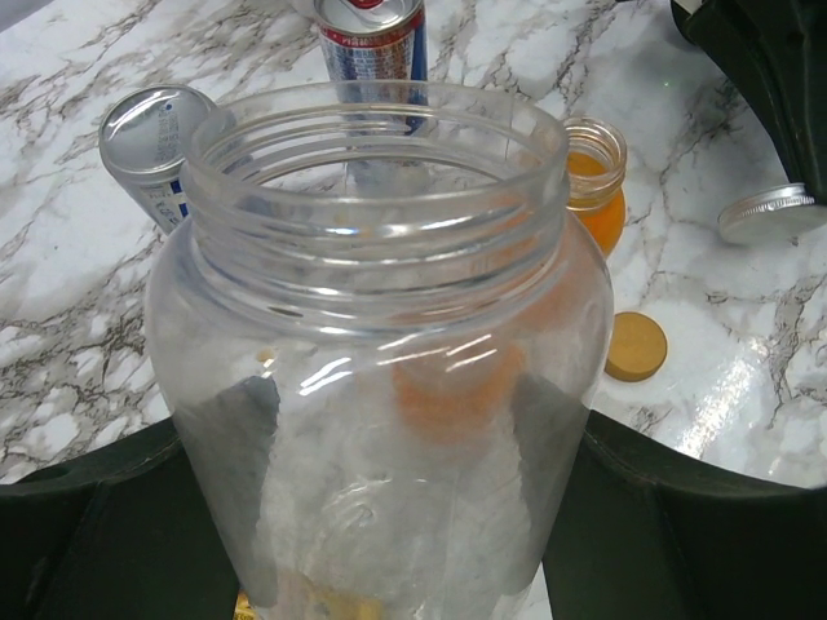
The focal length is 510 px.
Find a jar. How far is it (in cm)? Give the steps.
Position in the image: (596, 142)
Edges: (594, 118), (601, 250)
Span in pixels = √((601 - 594)² + (250 - 118)²) = 132 px
True span ≈ 6.0 cm
Distance = focal length · true span / span in pixels = 510 · 6.0 / 132 = 23.2 cm
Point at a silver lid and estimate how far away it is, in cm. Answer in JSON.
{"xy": [142, 132], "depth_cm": 20.2}
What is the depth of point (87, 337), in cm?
32.0
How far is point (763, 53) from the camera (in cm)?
26.2
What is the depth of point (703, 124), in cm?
35.9
